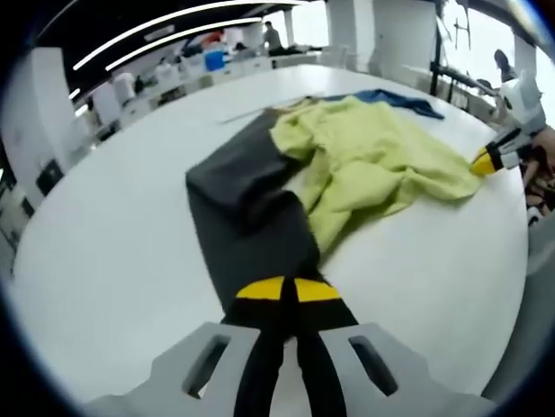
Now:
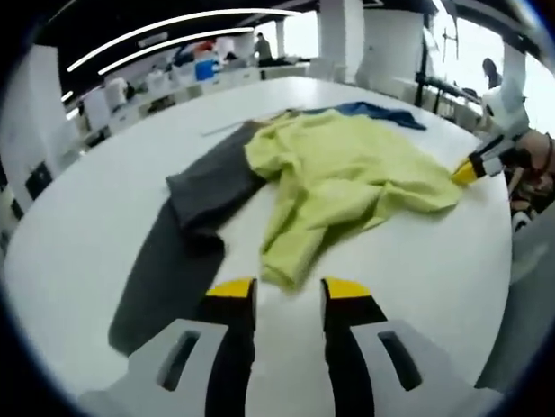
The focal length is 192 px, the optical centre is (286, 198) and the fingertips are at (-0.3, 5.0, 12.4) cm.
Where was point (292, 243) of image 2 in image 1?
[318, 225]
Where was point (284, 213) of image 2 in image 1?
[312, 195]
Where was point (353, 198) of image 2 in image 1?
[375, 183]
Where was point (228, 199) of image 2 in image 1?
[259, 182]
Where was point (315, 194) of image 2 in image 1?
[339, 178]
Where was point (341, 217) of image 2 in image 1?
[364, 201]
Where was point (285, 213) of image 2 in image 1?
[313, 195]
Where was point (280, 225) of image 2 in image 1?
[308, 206]
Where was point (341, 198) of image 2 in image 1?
[364, 183]
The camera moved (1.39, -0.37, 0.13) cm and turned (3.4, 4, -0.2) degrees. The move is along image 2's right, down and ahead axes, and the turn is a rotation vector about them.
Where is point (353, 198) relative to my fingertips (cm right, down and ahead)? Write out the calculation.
Match in image 1: (375, 183)
Lens distortion: small
Without the rotation = (375, 183) rotated by (-3.4, -4, 0.2) degrees = (359, 195)
Parallax in x = 359 − 353 = 6 px, too small to triangulate
Estimated depth ≈ 17.6 cm
Right of the camera ≈ 6.4 cm
Down from the camera ≈ 0.0 cm
Offset = (right, down, depth) − fingertips = (6.4, 0.0, 17.6) − (-0.3, 5.0, 12.4) = (6.7, -5.0, 5.2) cm
Would the fingertips close on that exact spot? no
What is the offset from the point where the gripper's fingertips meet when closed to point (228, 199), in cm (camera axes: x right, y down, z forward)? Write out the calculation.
Match in image 1: (259, 182)
Lens distortion: too large to triangulate
Estimated depth ≈ 20.2 cm
Right of the camera ≈ -6.3 cm
Down from the camera ≈ 0.1 cm
Offset = (right, down, depth) − fingertips = (-6.3, 0.1, 20.2) − (-0.3, 5.0, 12.4) = (-6.0, -4.9, 7.8) cm
Would the fingertips close on that exact spot? no
